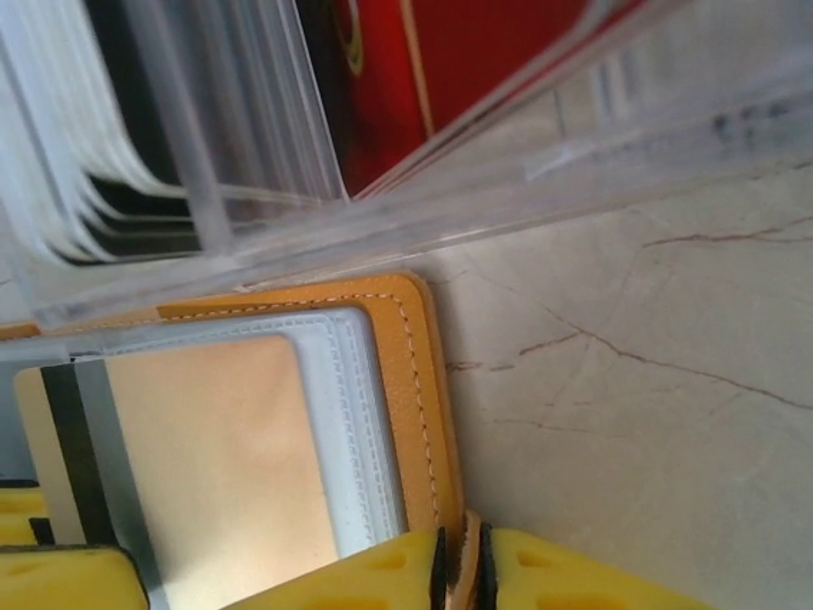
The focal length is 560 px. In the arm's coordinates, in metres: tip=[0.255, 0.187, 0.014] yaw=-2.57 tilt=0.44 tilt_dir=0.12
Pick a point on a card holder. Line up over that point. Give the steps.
Card holder: pixel (420, 387)
Going straight down, the gripper lands at: (460, 557)
Offset right in the image ≈ -0.007 m
Offset up in the image ≈ 0.028 m
Image right, in the arm's axes = (cos(yaw), sin(yaw)) = (cos(-2.57), sin(-2.57)) = (-0.841, -0.541)
Image up, in the arm's axes = (-sin(yaw), cos(yaw)) = (0.541, -0.841)
Move = offset right × image right + offset up × image up = -0.007 × (-0.841, -0.541) + 0.028 × (0.541, -0.841) = (0.021, -0.020) m
New position = tip + move = (0.255, 0.187) + (0.021, -0.020) = (0.276, 0.167) m
Length of the move = √(0.021² + (-0.020)²) = 0.029 m
Lined up before moving (within 0.02 m)? 0.029 ≥ 0.02, so no
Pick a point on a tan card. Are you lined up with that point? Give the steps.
Tan card: pixel (215, 460)
Going straight down, the gripper lands at: (460, 557)
Offset right in the image ≈ -0.048 m
Offset up in the image ≈ 0.011 m
Image right, in the arm's axes = (cos(yaw), sin(yaw)) = (cos(-2.57), sin(-2.57)) = (-0.841, -0.541)
Image up, in the arm's axes = (-sin(yaw), cos(yaw)) = (0.541, -0.841)
Move = offset right × image right + offset up × image up = -0.048 × (-0.841, -0.541) + 0.011 × (0.541, -0.841) = (0.046, 0.017) m
New position = tip + move = (0.255, 0.187) + (0.046, 0.017) = (0.301, 0.204) m
Length of the move = √(0.046² + 0.017²) = 0.049 m
Lined up (within 0.02 m)? 0.049 ≥ 0.02, so no
